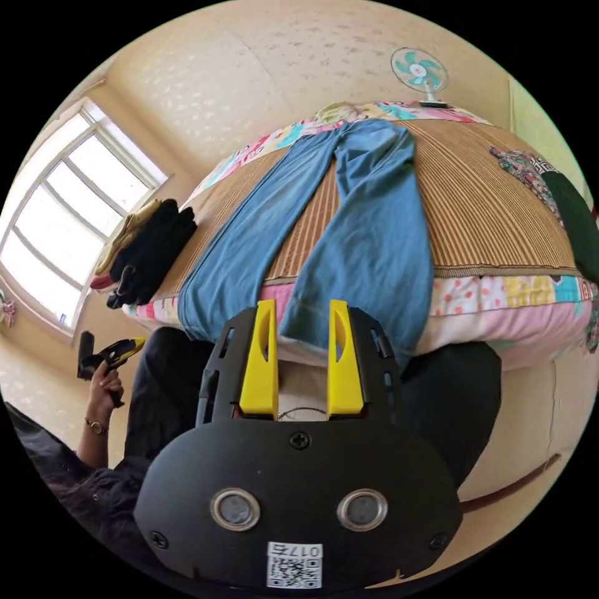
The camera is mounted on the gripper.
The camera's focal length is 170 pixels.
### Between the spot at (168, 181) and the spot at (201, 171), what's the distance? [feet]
Around 1.3 feet.

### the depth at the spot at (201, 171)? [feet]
Around 4.7 feet.

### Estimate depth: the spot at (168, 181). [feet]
Maybe 4.3 feet.

